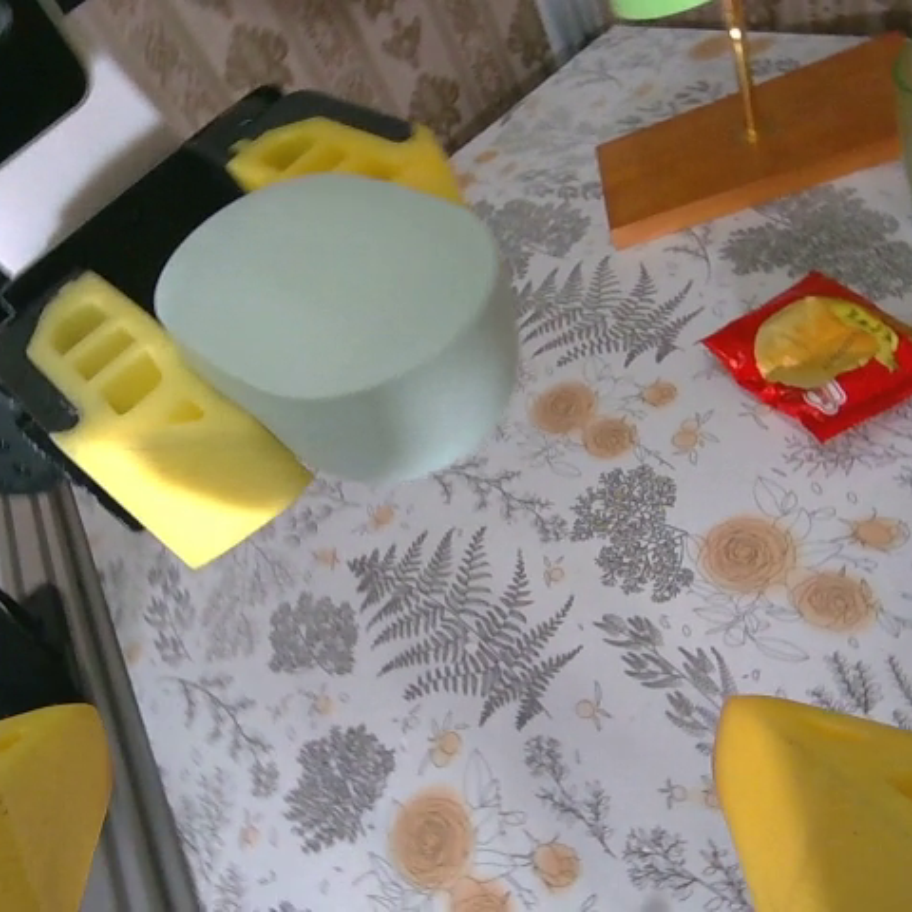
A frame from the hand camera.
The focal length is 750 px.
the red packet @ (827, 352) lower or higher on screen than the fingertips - Higher
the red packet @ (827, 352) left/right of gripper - Right
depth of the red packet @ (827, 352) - 15 inches
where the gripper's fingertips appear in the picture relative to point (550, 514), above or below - Below
